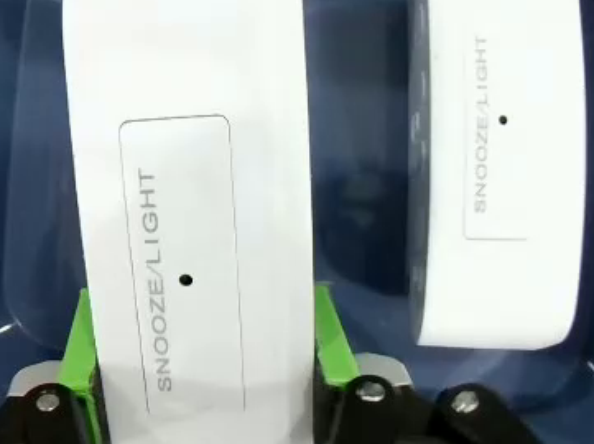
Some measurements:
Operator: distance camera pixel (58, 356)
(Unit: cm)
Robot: It's roughly 24.5 centimeters from the lens.
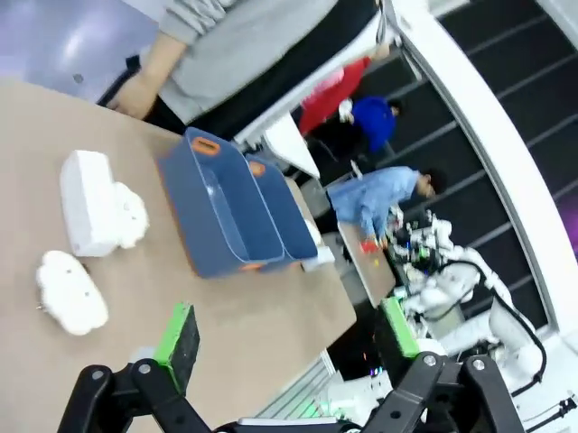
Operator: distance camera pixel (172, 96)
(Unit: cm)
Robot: It's roughly 73.7 centimeters from the lens.
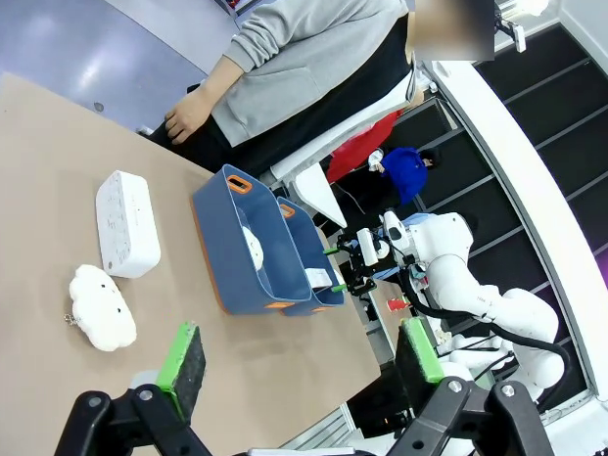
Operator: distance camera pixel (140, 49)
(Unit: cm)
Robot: It's roughly 242.7 centimeters from the lens.
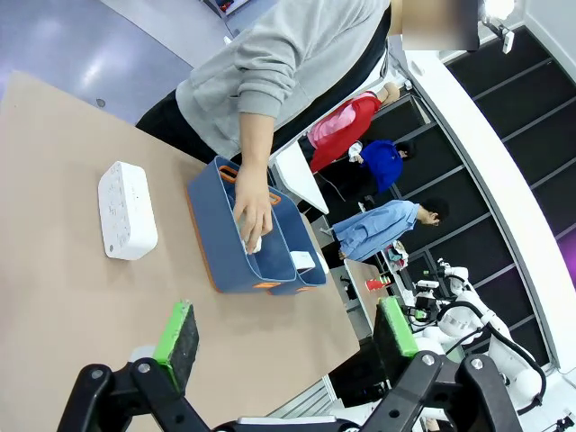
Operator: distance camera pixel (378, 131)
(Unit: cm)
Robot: It's roughly 472.0 centimeters from the lens.
